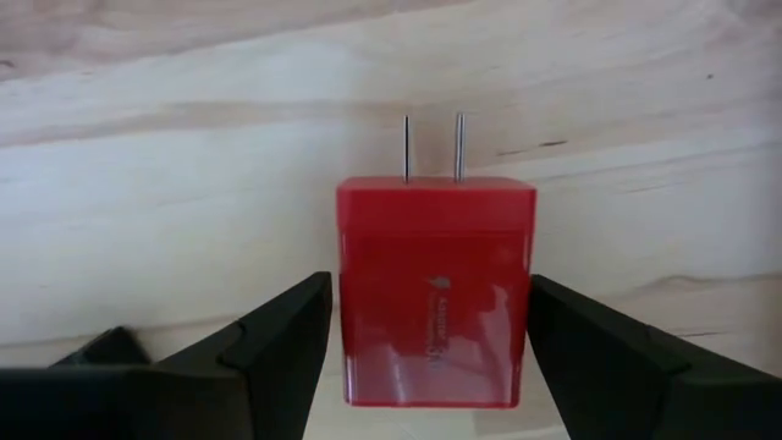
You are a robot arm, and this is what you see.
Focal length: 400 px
Operator: how far ahead along the gripper direction is the metal prong located at (x=460, y=115)
(in mm)
Robot: 23
Operator: Tell me how to nudge the arm so it's aiming right at the metal prong located at (x=460, y=115). (in mm) Use signs: + is right and up.
Robot: 9, 44
Operator: How far are the fingers' ends from the red plug-in charger (mm)?
Robot: 26
